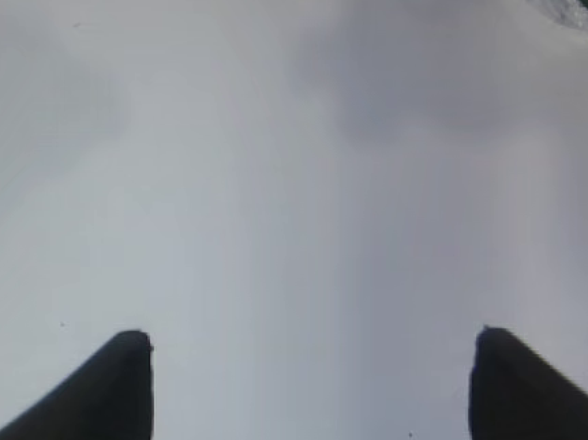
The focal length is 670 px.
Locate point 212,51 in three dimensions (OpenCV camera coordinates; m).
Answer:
(-0.033, -0.068, 0.270)

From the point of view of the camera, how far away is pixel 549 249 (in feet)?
0.953

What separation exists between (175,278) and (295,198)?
59mm

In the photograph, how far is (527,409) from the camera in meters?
0.094

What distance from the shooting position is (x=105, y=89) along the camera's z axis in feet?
0.876

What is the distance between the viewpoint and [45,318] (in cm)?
27.1

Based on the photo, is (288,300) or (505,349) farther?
(288,300)

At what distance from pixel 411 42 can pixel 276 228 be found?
9.6cm

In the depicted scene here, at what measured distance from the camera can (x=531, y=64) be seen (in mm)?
284

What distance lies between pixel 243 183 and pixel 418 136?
0.076 metres

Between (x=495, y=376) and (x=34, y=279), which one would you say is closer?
(x=495, y=376)

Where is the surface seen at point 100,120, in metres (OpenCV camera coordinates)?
(-0.077, -0.040, 0.268)

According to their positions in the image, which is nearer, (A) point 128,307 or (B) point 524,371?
(B) point 524,371

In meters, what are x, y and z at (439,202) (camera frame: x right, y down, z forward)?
(0.062, -0.008, 0.284)

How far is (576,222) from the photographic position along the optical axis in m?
0.291

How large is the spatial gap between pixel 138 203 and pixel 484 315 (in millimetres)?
154

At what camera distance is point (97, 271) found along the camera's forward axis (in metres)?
0.272

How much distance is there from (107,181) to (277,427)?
123mm

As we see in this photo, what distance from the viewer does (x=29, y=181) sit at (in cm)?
26.7

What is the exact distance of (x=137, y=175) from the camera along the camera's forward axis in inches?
10.66

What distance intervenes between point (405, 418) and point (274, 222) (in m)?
0.101
